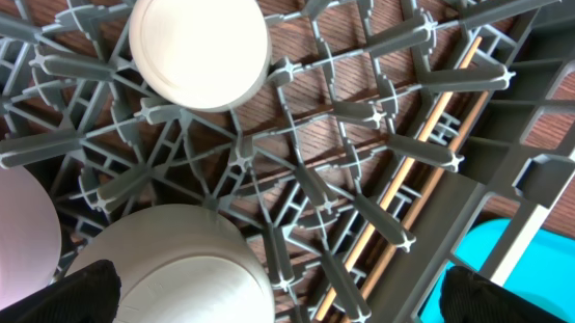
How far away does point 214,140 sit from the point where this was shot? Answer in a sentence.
Its depth is about 25.3 cm.

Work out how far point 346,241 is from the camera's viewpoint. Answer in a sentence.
It's about 27.8 cm away.

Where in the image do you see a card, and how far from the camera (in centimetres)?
There isn't a card in this view.

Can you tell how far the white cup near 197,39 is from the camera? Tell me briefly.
13.6 cm.

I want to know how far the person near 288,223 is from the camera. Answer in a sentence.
I'd need a view that shows the person, and this one doesn't.

